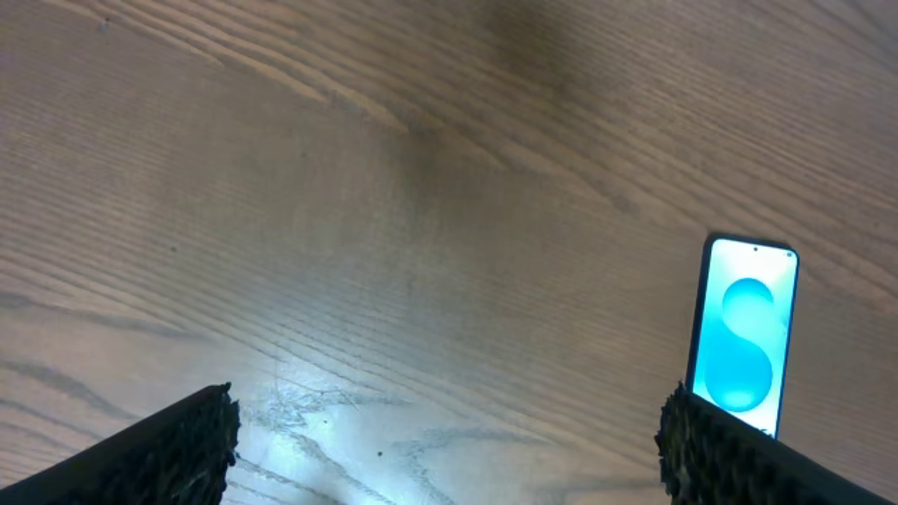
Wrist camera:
axial distance tip to the phone @ (749, 265)	236 millimeters
the phone @ (749, 265) left or right of hand	Right
